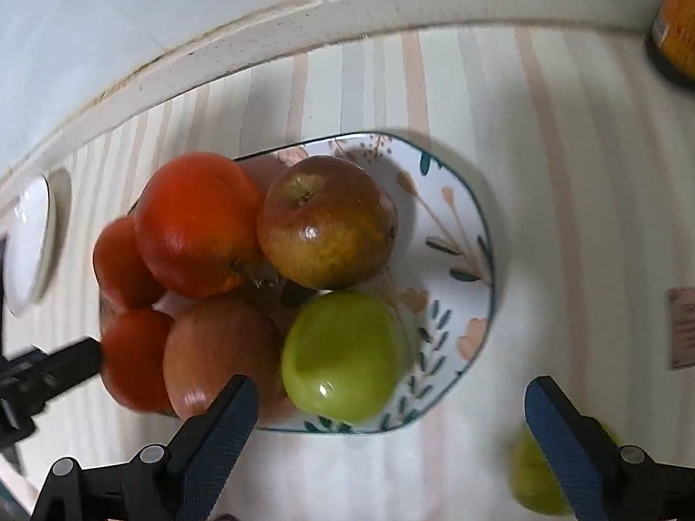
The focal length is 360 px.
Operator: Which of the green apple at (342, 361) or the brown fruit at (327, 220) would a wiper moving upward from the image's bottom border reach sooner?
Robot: The green apple.
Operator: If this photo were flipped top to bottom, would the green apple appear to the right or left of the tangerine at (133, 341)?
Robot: Right.
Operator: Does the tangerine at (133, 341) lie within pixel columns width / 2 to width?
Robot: No.
